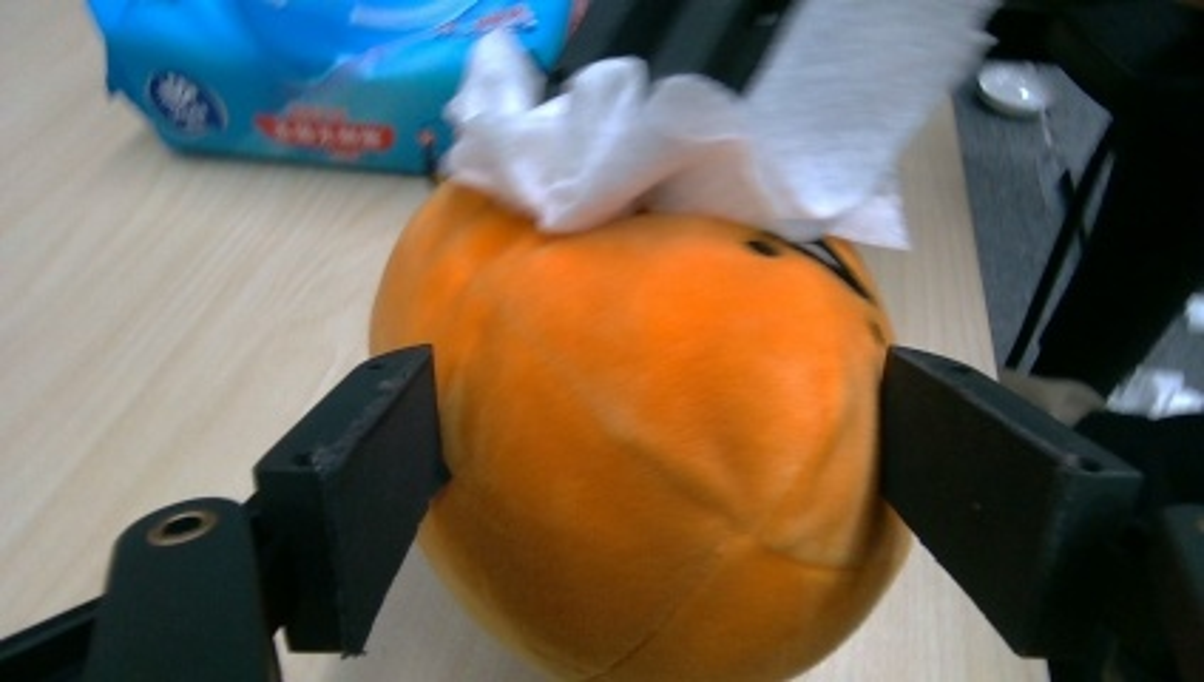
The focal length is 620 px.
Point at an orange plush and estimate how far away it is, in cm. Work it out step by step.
Position in the image: (665, 535)
Endpoints: (444, 428), (875, 441)
Size in the image = √((875 − 444)² + (441 − 428)²) = 431 px
Actual size ≈ 6.2 cm
Depth = focal length × actual size ÷ size in the image = 620 × 6.2 ÷ 431 = 8.9 cm
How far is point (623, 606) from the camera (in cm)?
9.1
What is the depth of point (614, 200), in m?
0.10
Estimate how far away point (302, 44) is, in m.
0.24
